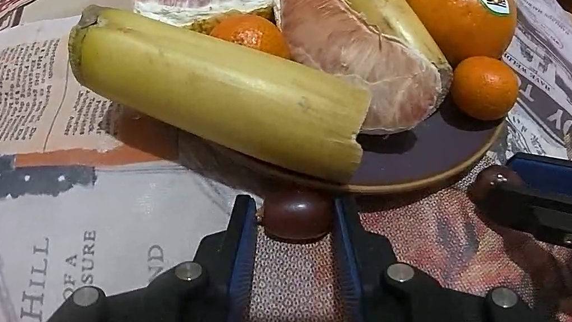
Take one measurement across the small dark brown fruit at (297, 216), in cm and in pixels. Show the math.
Actual span ≈ 2.0 cm
Edge pixels: (297, 188), (297, 243)
Span in the image = 243 - 188 = 55 px
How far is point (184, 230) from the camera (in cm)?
11.4
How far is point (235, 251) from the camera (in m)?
0.088
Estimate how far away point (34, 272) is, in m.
0.088
